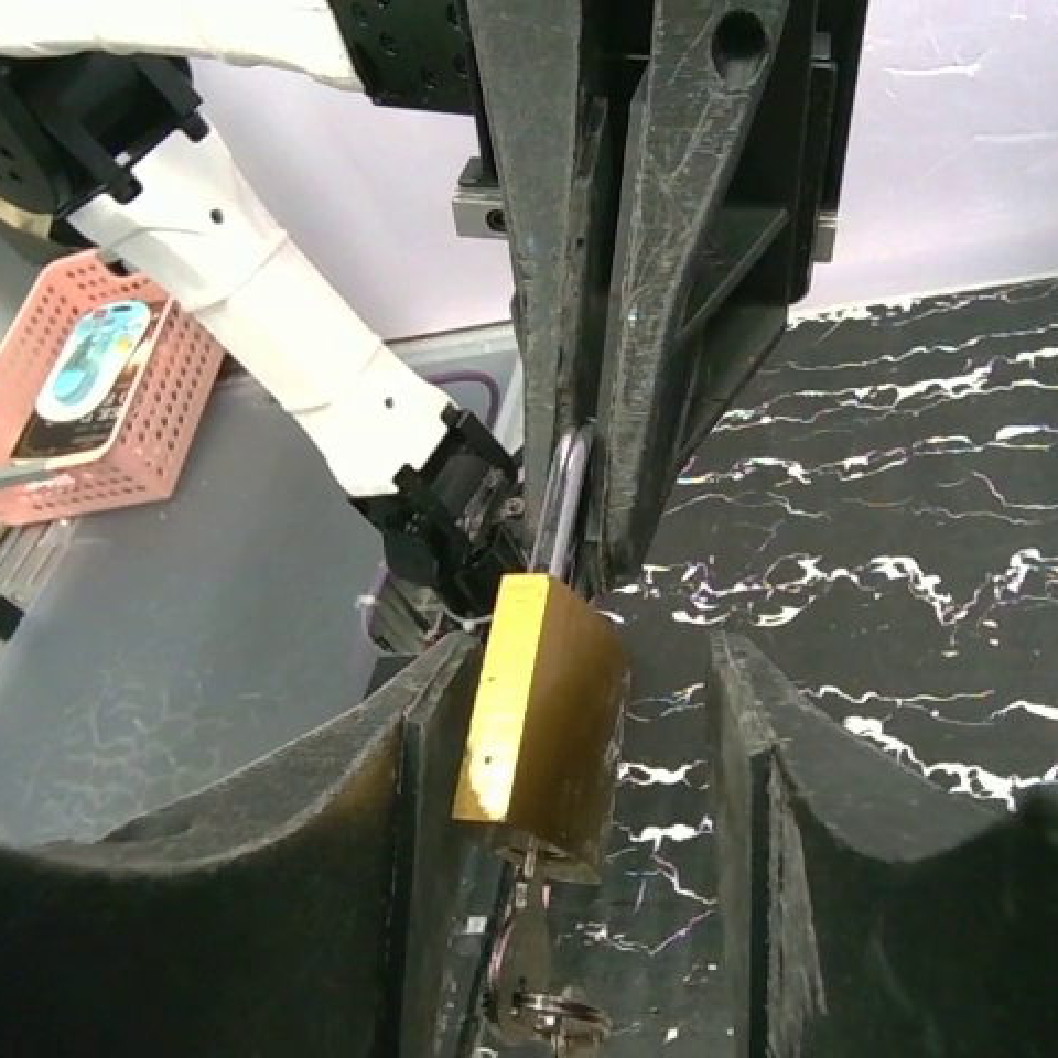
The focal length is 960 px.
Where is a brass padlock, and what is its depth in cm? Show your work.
Location: (538, 772)
Edge pixels: (525, 852), (573, 594)
Apparent span = √((573 - 525)² + (852 - 594)²) = 262 px
True span ≈ 3.3 cm
Depth = focal length × true span / apparent span = 960 × 3.3 / 262 = 12.1 cm
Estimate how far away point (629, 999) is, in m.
0.46
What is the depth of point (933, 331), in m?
0.68
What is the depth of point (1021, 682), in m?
0.50
